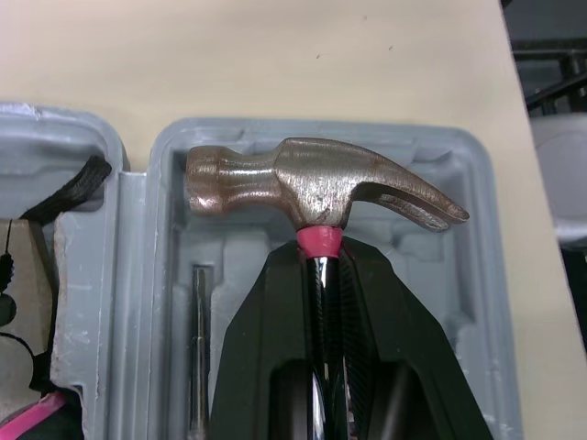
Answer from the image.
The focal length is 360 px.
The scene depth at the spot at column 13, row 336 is 4.3 inches.
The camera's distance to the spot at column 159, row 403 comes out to 4.3 inches.
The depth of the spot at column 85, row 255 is 4.5 inches.
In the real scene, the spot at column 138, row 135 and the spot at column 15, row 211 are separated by 2.0 inches, point to point.
